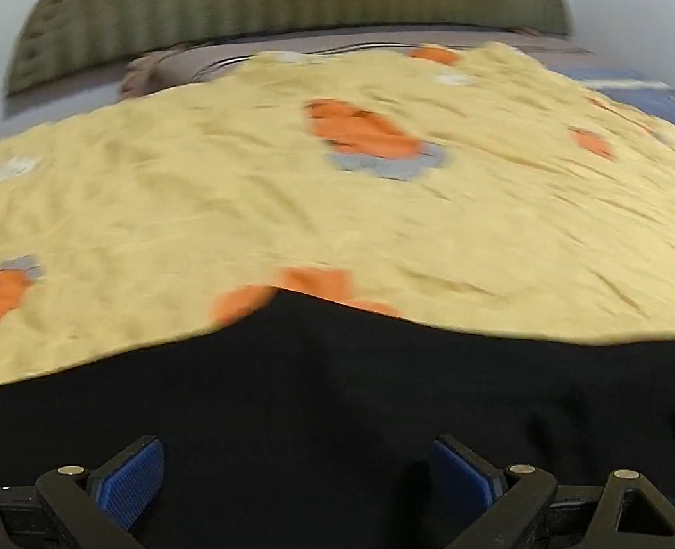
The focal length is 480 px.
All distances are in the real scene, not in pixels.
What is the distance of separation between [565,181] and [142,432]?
369 millimetres

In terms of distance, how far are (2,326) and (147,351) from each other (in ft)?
0.378

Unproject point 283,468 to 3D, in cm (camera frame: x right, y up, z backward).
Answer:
(-1.8, -6.8, -15.9)

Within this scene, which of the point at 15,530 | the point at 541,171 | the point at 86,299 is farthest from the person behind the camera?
the point at 541,171

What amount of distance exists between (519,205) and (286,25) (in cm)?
110.2

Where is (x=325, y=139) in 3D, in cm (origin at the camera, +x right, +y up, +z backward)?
(-0.9, 11.9, -41.5)

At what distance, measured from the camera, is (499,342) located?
212 mm

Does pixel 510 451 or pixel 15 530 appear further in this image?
pixel 510 451

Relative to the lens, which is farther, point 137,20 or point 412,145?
point 137,20

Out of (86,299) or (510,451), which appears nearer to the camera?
(510,451)

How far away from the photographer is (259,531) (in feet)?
0.455

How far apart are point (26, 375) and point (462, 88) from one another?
0.571m

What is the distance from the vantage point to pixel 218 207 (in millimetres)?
318

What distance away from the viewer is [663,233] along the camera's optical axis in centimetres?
32.2

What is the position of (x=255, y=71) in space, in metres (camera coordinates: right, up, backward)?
(-0.111, 0.291, -0.638)

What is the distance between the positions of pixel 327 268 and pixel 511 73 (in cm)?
66.9

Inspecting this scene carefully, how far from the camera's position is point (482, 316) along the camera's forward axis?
240 mm

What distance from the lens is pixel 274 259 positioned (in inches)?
10.68

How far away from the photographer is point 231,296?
9.65 inches

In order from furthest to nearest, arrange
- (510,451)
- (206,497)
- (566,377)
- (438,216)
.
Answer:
1. (438,216)
2. (566,377)
3. (510,451)
4. (206,497)

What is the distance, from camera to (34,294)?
0.246 metres

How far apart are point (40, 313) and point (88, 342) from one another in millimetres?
47

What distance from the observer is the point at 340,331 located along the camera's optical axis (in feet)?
0.677
